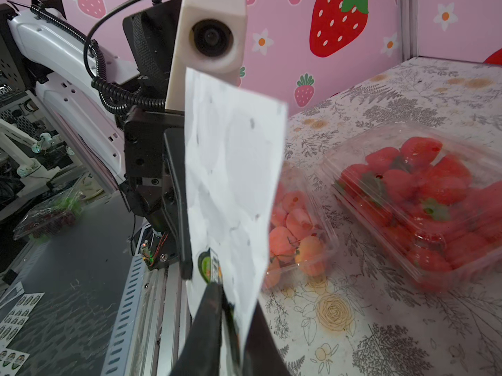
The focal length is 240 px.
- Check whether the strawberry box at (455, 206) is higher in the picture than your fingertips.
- Yes.
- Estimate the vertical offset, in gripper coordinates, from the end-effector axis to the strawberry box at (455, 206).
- 6.1 cm down.
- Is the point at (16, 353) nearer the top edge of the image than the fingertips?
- No.
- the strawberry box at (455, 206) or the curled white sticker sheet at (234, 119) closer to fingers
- The curled white sticker sheet.
